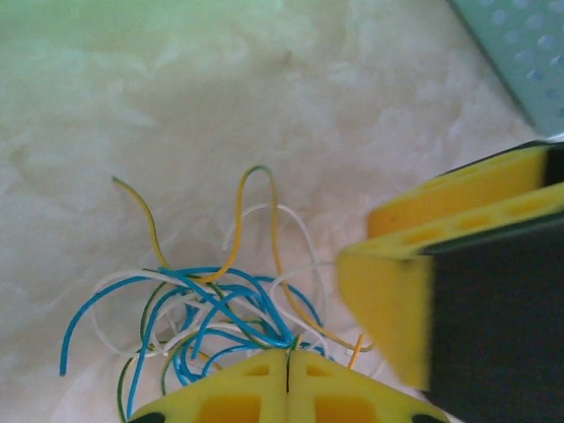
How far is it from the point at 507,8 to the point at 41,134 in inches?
10.64

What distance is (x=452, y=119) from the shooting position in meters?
0.253

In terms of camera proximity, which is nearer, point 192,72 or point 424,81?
point 192,72

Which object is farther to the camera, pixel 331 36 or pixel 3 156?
pixel 331 36

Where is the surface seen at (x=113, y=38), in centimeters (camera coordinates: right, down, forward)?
(-7.6, -7.8, 18.1)

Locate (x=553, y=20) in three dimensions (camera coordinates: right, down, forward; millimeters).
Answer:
(159, -112, 234)

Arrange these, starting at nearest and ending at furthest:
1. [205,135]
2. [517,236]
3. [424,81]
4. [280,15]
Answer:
1. [517,236]
2. [205,135]
3. [280,15]
4. [424,81]

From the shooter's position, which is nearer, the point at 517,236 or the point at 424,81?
the point at 517,236

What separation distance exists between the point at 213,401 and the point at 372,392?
0.029 m

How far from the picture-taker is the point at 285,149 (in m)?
0.201

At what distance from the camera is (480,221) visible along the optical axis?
3.49 inches

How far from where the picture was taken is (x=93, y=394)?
14.6 centimetres

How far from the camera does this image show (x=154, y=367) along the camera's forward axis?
0.156 meters

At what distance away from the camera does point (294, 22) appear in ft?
0.729

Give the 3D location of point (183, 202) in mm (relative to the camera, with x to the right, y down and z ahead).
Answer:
(-43, -4, 176)

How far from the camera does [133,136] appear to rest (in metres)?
0.174

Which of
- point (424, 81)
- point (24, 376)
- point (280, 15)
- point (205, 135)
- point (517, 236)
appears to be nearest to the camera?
point (517, 236)

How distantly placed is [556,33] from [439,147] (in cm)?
9.4

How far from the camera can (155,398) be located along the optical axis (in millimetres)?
153

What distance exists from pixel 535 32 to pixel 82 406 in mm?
309

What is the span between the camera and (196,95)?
19.0 cm

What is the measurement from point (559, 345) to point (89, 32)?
0.201 metres

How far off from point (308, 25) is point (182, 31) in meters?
0.072
